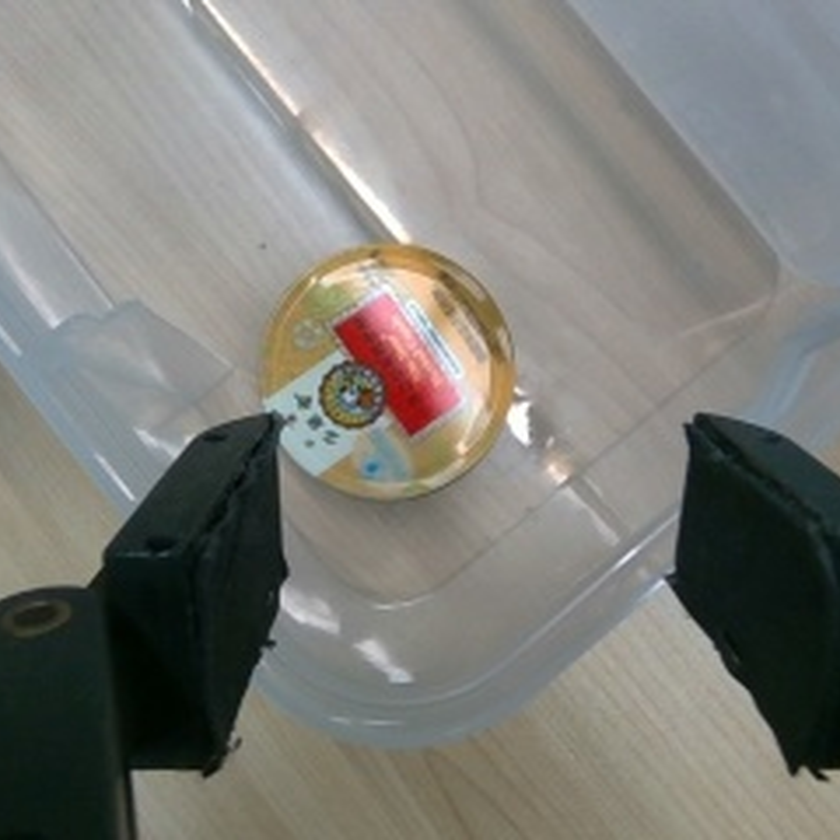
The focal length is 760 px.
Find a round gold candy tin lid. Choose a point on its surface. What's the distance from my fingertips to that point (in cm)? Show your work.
Where the fingertips would meet: at (478, 477), depth: about 11.2 cm
Round gold candy tin lid: at (386, 376), depth: about 20.7 cm
Forward = object depth - fingertip depth = 20.7 - 11.2 = 9.5 cm
Right of the fingertips: about -1.7 cm
Down from the fingertips: about -2.1 cm
Distance = sqrt(forward^2 + right^2 + down^2) = sqrt(9.5^2 + (-1.7)^2 + (-2.1)^2) = 9.9 cm
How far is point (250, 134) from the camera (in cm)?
23.5
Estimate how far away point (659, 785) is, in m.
0.23
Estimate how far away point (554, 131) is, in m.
0.24
